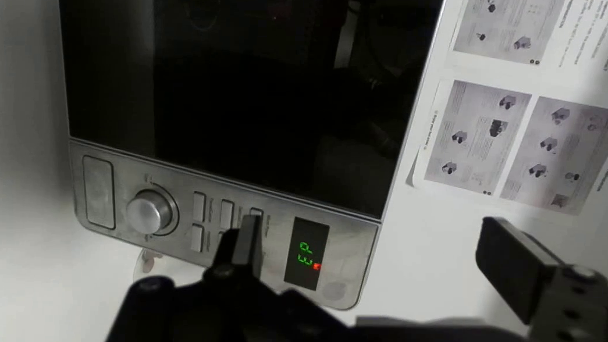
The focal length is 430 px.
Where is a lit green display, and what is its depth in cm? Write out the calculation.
Pixel: (307, 253)
Opposite edges: (289, 250), (323, 257)
Apparent size = sqrt((323 - 289)^2 + (257 - 250)^2) = 35 px
True size ≈ 2.4 cm
Depth = focal length * true size / apparent size = 430 * 2.4 / 35 = 29.5 cm
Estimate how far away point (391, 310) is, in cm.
84.1
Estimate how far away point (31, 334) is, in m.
0.369
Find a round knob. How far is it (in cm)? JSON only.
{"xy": [149, 212], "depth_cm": 30.7}
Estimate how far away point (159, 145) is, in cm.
30.0
